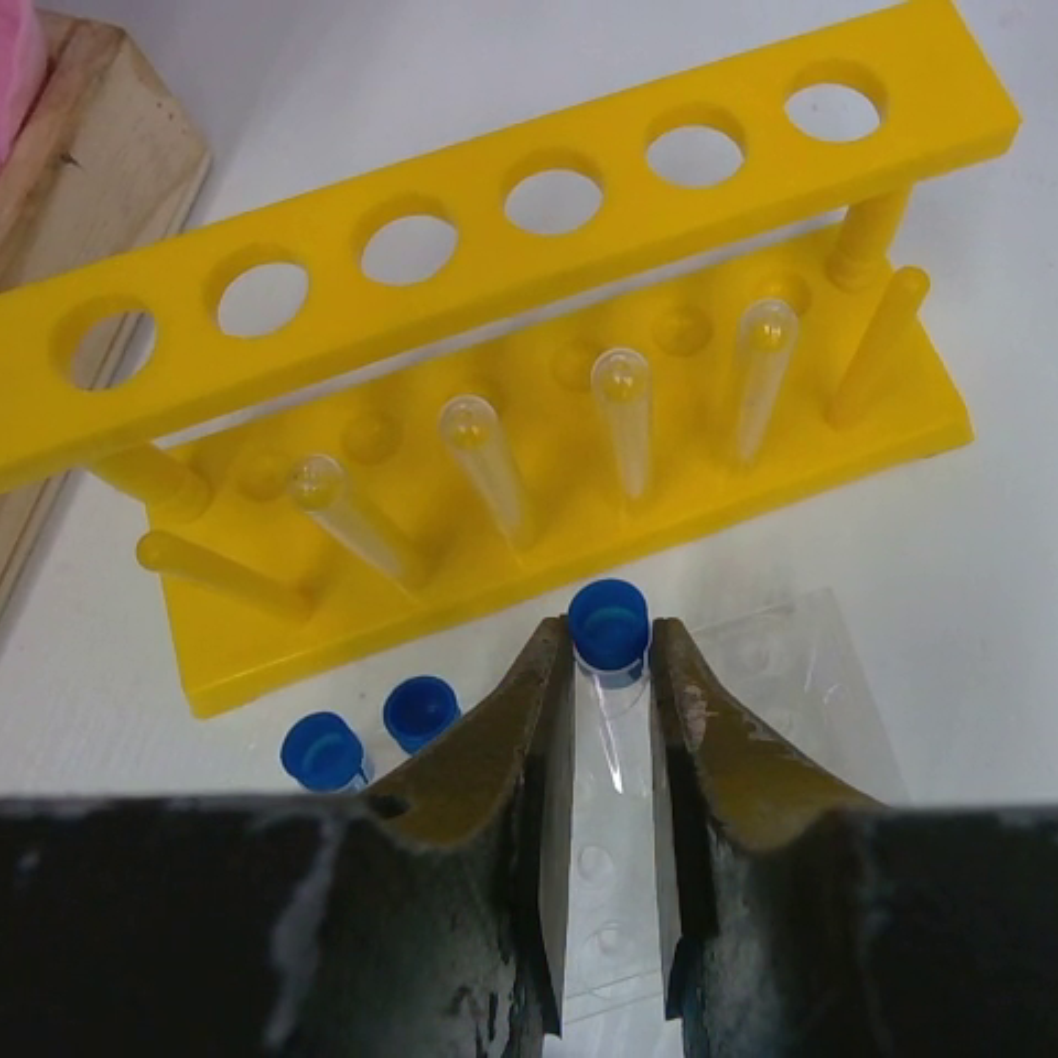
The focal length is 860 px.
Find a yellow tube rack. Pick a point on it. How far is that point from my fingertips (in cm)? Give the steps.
Where the fingertips would meet: at (612, 638), depth: about 14.9 cm
Yellow tube rack: at (503, 243), depth: about 17.4 cm
Forward = object depth - fingertip depth = 17.4 - 14.9 = 2.5 cm
Right of the fingertips: about -2.3 cm
Down from the fingertips: about -7.7 cm
Total distance = sqrt(forward^2 + right^2 + down^2) = sqrt(2.5^2 + (-2.3)^2 + (-7.7)^2) = 8.4 cm
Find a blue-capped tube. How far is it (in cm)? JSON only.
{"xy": [609, 624], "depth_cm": 13.9}
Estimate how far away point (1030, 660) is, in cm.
23.6
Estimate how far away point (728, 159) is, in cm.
28.7
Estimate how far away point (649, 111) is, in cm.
18.3
